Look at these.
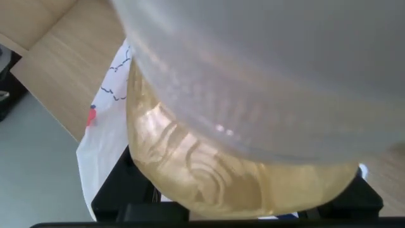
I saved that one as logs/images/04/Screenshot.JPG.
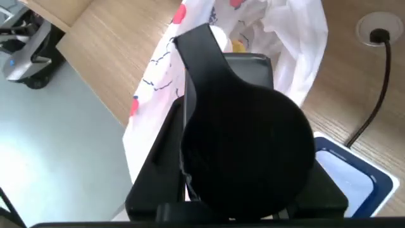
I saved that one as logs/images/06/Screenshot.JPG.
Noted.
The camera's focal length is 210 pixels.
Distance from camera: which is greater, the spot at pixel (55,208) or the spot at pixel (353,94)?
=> spot at pixel (55,208)
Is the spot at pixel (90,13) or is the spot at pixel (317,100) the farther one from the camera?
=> spot at pixel (90,13)
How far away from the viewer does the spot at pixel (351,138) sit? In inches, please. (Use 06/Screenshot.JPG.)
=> 11.0
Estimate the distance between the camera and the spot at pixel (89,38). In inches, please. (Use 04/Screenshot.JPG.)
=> 19.1
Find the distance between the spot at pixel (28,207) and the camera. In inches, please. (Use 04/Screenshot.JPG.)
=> 44.8
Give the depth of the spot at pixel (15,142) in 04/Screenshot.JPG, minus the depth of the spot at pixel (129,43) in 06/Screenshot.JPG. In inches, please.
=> 35.5
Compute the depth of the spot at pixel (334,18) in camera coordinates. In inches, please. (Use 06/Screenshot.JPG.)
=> 13.4
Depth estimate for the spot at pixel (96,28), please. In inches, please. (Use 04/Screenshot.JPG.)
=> 19.5
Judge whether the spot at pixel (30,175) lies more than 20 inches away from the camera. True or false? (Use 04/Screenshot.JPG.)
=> true
